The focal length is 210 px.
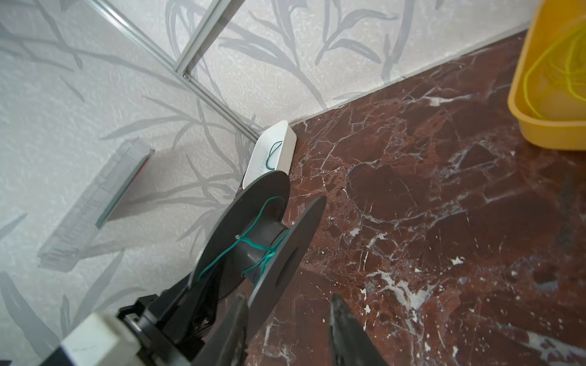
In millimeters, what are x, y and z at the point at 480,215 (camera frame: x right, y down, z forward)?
(271, 41, 286)

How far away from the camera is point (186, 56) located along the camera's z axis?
673mm

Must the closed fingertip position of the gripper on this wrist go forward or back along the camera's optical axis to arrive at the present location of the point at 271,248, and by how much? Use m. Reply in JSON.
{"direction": "forward", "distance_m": 0.143}

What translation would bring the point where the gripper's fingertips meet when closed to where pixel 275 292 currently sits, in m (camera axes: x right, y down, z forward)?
(-0.009, 0.053, 0.116)

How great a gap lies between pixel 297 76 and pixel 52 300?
88.9 centimetres

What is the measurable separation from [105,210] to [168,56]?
0.530 meters

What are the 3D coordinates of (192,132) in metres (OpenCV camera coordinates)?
(-0.363, -0.192, 0.808)

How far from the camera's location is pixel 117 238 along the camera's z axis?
0.633 metres

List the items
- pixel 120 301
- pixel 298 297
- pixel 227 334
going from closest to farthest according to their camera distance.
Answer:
pixel 227 334 < pixel 298 297 < pixel 120 301

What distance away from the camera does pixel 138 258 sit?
665 mm

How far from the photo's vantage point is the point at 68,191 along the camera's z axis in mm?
569

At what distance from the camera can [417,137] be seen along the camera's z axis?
40.5 centimetres

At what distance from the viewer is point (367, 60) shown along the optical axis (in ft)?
1.755

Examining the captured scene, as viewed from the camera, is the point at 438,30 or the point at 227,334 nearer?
the point at 227,334

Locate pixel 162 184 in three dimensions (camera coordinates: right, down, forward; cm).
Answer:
(-43.3, 0.1, 72.6)

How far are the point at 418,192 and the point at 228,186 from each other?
0.717 meters

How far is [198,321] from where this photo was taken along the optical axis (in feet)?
0.716

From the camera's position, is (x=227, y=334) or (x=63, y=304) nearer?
(x=227, y=334)

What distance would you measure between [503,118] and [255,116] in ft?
2.432

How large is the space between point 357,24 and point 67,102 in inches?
31.41

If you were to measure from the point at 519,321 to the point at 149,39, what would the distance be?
1044 mm

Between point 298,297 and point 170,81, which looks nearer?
point 298,297

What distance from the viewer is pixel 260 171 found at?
74.6cm

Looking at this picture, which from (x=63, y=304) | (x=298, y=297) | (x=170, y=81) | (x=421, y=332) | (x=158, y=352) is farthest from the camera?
(x=170, y=81)

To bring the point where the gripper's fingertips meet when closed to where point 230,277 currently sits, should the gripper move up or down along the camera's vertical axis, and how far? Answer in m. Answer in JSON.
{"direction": "down", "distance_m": 0.058}

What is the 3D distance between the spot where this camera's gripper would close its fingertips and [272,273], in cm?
9.3

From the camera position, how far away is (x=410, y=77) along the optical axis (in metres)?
0.491
